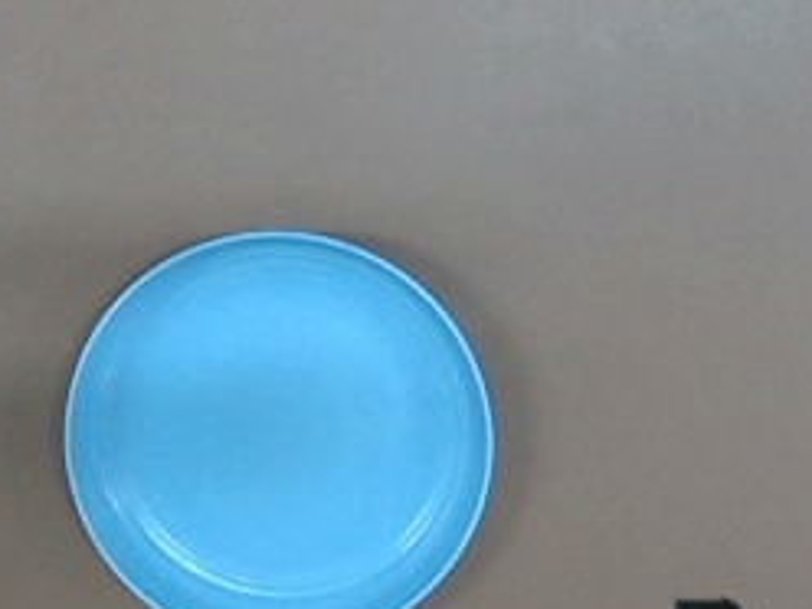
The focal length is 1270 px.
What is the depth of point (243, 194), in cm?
59.9
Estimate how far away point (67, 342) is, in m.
0.61
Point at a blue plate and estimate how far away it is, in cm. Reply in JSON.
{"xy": [276, 437], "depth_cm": 60.0}
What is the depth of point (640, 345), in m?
0.60
